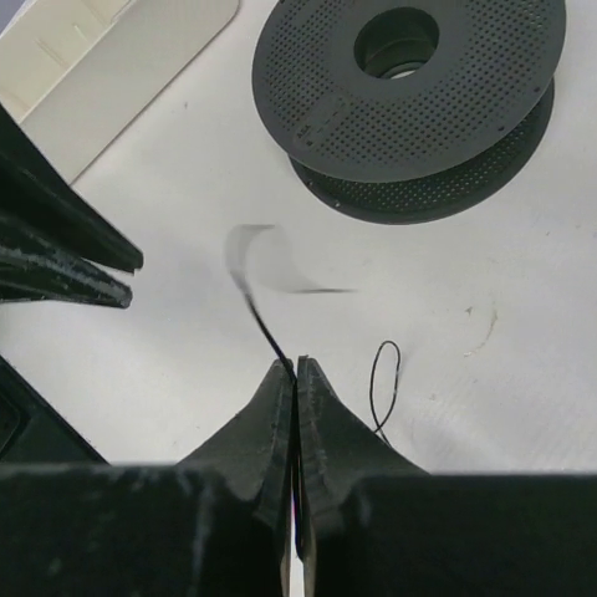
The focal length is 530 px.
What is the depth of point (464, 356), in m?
0.339
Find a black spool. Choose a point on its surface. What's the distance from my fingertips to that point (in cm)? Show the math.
Where the fingertips would meet: pixel (289, 361), depth ~ 14.9 cm
Black spool: pixel (403, 83), depth ~ 33.0 cm
Ahead = object depth - fingertip depth = 33.0 - 14.9 = 18.1 cm
Right of the fingertips ~ 6.9 cm
Down from the fingertips ~ -15.0 cm
Straight-line distance = sqrt(ahead**2 + right**2 + down**2) = sqrt(18.1**2 + 6.9**2 + (-15.0)**2) = 24.5 cm
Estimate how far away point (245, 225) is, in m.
0.420
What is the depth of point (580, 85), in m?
0.362
